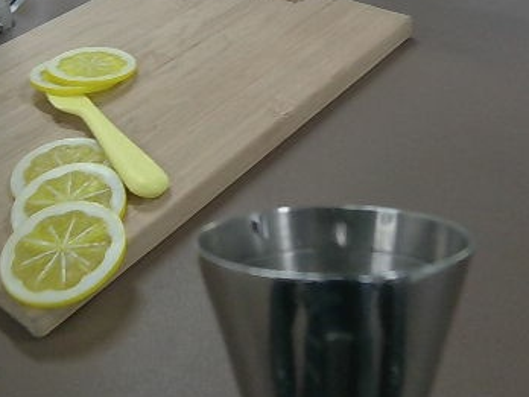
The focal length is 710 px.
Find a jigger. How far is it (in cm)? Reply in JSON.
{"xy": [332, 300], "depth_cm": 10.0}
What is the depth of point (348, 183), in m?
0.393
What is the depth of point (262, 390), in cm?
10.9
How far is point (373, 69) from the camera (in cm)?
48.9
